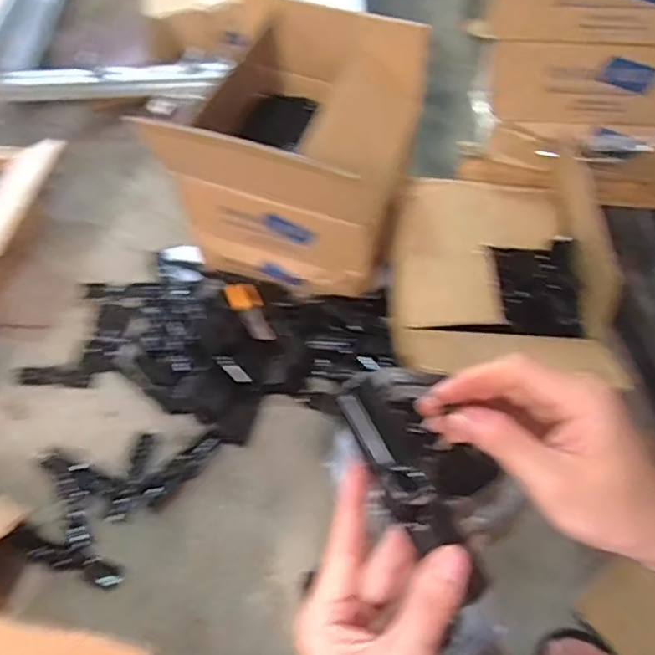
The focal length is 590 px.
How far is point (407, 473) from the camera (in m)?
0.316
